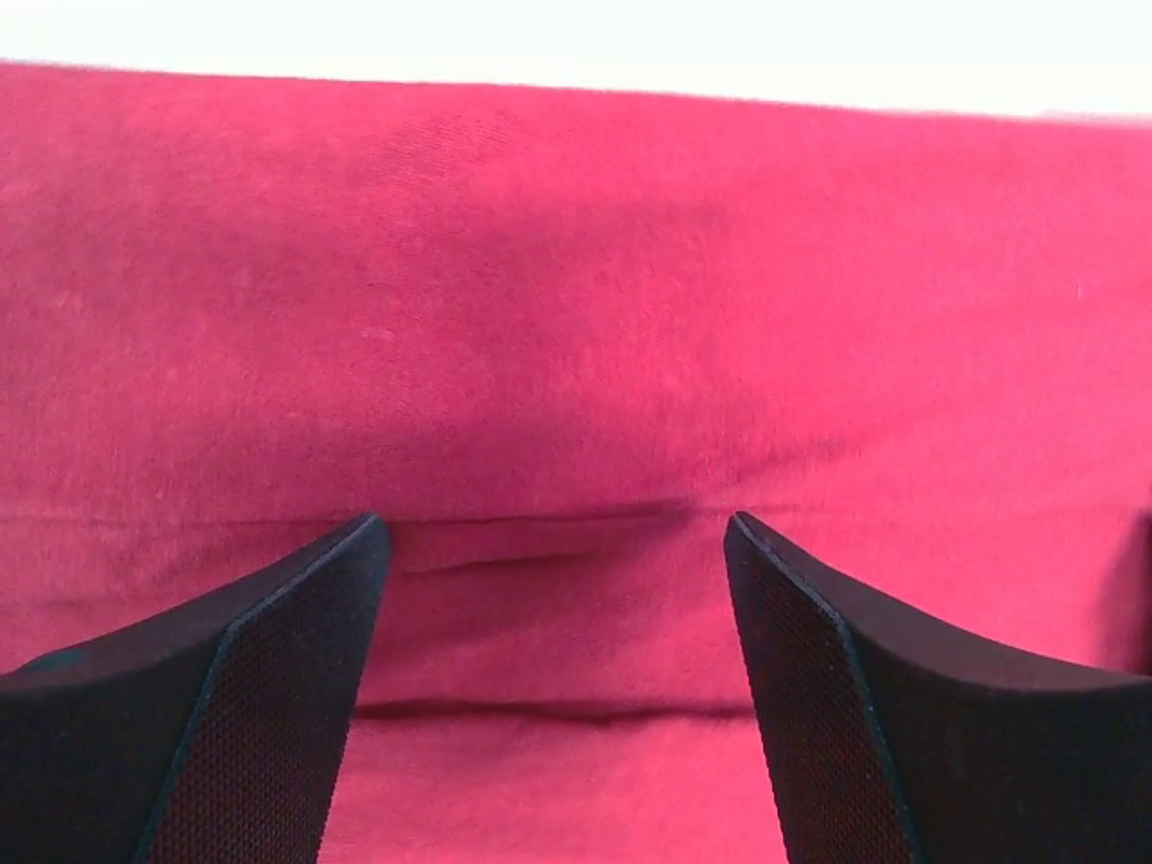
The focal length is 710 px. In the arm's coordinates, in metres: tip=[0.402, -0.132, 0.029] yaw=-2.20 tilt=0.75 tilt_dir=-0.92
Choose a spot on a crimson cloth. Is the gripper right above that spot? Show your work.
Crimson cloth: at (549, 328)
Where the gripper would land: (540, 516)
Error right in the picture ~ 0.003 m
Error up in the picture ~ 0.042 m
Picture right, in the arm's axes = (cos(yaw), sin(yaw)) = (cos(-2.20), sin(-2.20)) = (-0.589, -0.808)
Picture up, in the arm's axes = (-sin(yaw), cos(yaw)) = (0.808, -0.589)
Move = error right * picture right + error up * picture up = 0.003 * (-0.589, -0.808) + 0.042 * (0.808, -0.589) = (0.032, -0.027) m
New position = tip + move = (0.402, -0.132) + (0.032, -0.027) = (0.434, -0.159) m
Length of the move = sqrt(0.032**2 + (-0.027)**2) = 0.042 m
Lined up (within 0.02 m)? 0.042 >= 0.02, so no
